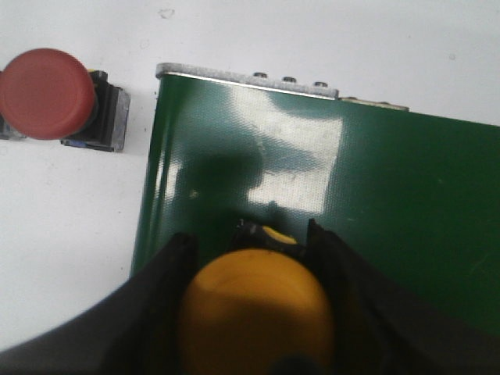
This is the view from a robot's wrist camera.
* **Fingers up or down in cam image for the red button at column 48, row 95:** up
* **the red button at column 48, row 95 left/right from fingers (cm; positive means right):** -8
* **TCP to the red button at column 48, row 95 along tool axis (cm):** 6
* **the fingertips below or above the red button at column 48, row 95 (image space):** below
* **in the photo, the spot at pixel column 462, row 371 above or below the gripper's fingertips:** below
